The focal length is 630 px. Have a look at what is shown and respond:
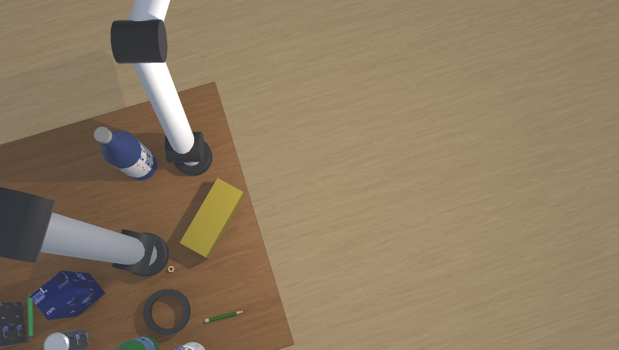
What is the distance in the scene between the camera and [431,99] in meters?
2.25

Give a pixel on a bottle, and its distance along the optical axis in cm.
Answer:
(126, 153), 129.9 cm

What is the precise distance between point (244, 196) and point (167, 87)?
1.393 ft

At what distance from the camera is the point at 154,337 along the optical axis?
143.3 centimetres

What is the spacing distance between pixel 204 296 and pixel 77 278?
28.2 cm

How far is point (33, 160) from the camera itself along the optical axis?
150.6 cm

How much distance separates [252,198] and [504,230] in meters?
0.88

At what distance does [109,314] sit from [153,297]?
11.5cm

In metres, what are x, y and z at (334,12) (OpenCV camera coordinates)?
(0.093, -0.597, 2.304)

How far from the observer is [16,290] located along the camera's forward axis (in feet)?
4.76

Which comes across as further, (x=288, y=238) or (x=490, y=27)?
(x=490, y=27)

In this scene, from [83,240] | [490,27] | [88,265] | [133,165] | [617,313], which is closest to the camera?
[83,240]

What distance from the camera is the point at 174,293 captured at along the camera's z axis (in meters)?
1.43

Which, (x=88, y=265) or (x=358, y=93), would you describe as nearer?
(x=88, y=265)

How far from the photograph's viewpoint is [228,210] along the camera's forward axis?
143.4 cm

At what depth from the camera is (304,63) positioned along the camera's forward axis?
226.8cm

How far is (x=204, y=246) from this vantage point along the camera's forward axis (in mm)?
1419

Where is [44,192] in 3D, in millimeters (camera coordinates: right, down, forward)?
(-632, 43, 1492)
